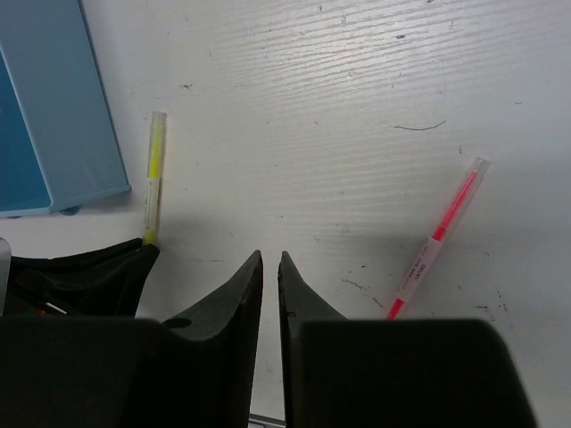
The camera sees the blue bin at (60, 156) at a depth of 0.245 meters.
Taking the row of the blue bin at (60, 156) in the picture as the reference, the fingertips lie below it.
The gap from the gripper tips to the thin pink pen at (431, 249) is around 0.120 meters.
